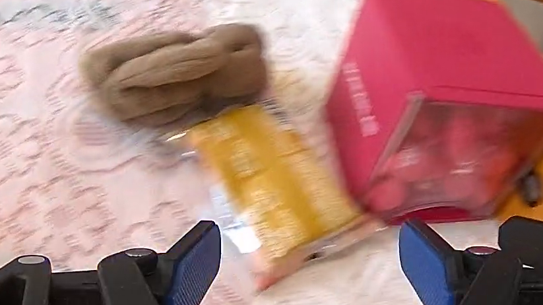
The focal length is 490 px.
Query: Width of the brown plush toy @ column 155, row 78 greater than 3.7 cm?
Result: yes
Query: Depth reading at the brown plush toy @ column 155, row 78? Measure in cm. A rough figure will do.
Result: 28
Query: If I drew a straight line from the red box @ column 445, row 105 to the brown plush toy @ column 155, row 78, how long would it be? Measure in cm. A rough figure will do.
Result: 17
